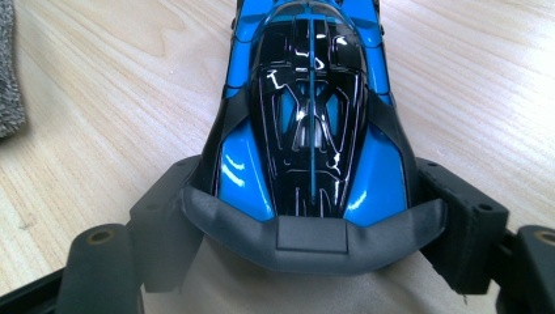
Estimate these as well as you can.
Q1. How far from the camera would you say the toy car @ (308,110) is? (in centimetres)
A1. Roughly 7.8 cm

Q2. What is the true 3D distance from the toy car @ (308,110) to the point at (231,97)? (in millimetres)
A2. Roughly 25 mm

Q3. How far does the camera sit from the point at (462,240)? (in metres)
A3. Roughly 0.064 m

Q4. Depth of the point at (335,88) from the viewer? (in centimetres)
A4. Roughly 8.0 cm

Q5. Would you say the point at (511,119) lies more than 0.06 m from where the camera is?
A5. Yep

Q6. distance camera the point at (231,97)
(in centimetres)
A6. Roughly 8.7 cm

